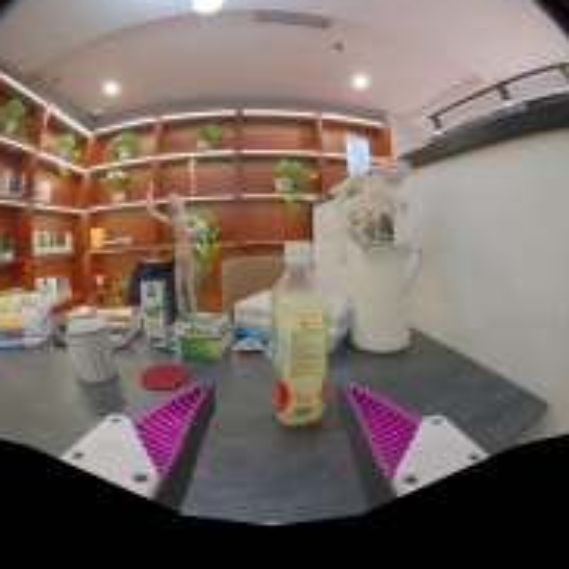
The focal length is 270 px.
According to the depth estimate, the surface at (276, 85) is 2.016 m from the camera.
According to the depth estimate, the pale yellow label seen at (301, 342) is 0.278 m from the camera.
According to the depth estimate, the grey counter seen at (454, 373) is 0.374 m from the camera.
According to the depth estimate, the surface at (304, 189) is 2.471 m from the camera.
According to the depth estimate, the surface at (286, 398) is 0.291 m from the camera.
